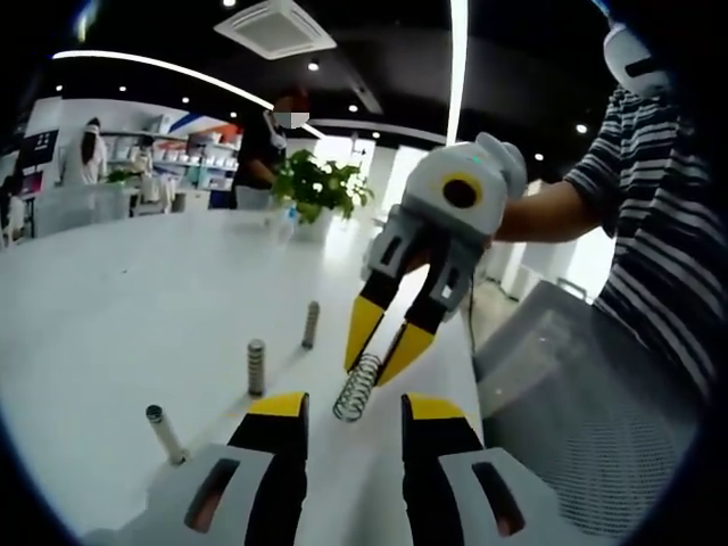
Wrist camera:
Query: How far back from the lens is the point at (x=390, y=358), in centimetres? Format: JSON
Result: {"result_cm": 14.8}
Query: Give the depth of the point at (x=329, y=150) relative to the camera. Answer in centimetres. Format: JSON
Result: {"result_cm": 483.0}
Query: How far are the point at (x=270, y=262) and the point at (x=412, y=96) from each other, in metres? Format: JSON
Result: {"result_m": 4.064}
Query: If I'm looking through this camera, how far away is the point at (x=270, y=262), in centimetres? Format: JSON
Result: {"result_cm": 53.0}
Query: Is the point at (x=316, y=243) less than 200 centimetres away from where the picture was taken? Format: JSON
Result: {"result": true}
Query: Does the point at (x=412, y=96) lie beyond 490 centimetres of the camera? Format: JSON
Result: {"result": false}
